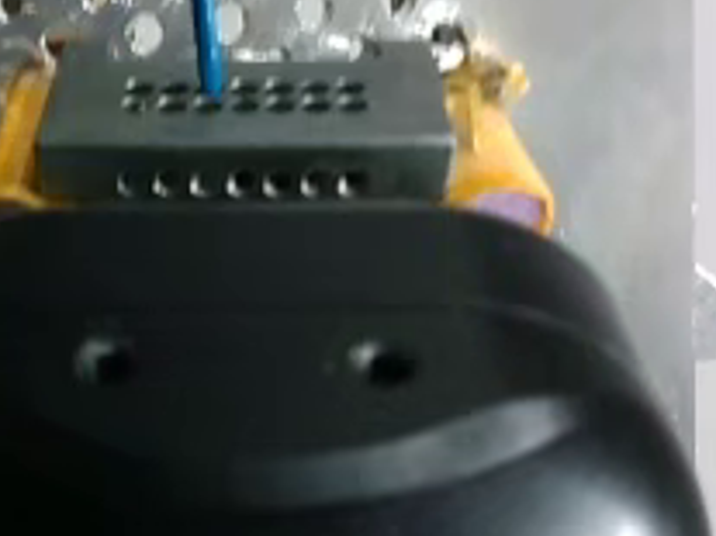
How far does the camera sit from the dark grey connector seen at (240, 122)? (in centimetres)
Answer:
11.9 cm.
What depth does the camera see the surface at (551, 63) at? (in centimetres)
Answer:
26.2 cm.
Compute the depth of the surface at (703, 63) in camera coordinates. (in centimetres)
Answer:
29.3 cm.
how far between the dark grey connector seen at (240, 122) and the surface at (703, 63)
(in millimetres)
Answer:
206 mm.
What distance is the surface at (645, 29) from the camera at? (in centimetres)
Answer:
26.5 cm.
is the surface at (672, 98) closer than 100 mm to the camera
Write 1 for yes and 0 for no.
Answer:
0
